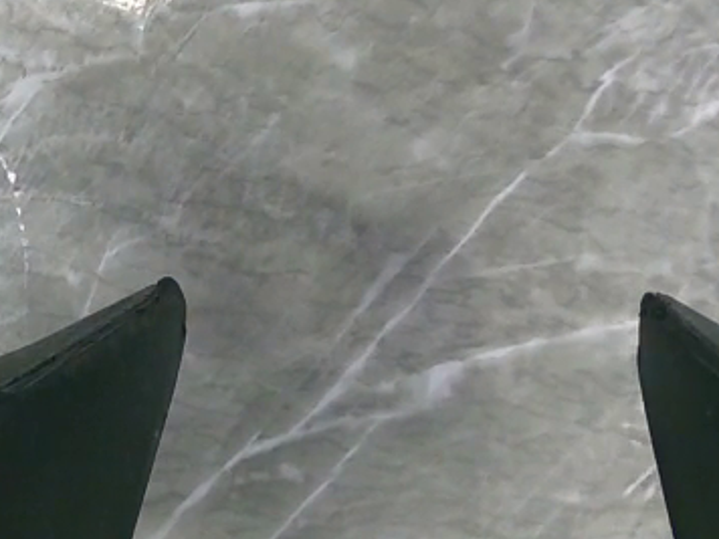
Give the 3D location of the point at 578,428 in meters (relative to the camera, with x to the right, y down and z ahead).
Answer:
(0.081, 0.059, 0.290)

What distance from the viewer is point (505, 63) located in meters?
0.246

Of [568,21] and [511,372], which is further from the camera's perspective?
[511,372]

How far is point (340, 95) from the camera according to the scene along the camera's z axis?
0.233 meters

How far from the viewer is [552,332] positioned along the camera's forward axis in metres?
0.276

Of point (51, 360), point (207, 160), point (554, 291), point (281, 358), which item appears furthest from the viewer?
point (554, 291)

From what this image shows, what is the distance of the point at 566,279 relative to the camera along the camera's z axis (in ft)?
0.895

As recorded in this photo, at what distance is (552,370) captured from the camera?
28.0 centimetres

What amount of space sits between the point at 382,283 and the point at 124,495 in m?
0.133

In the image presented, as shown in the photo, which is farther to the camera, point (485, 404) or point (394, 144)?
point (485, 404)

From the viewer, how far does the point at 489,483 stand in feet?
0.931

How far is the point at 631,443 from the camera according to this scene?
30.0 centimetres

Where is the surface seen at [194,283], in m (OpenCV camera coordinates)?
(-0.047, 0.004, 0.234)

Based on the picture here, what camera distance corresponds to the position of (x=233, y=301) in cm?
23.9

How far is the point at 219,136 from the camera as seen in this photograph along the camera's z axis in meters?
0.226

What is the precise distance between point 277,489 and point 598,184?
0.481ft

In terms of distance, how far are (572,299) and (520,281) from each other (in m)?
0.023

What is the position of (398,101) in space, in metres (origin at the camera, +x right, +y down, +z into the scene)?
(0.012, -0.051, 0.238)

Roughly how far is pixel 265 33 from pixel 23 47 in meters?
0.062

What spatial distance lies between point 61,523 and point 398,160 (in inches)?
6.19

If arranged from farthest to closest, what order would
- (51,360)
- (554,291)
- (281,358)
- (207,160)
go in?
(554,291), (281,358), (207,160), (51,360)

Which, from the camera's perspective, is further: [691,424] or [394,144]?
[394,144]

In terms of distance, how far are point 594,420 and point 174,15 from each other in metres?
0.201
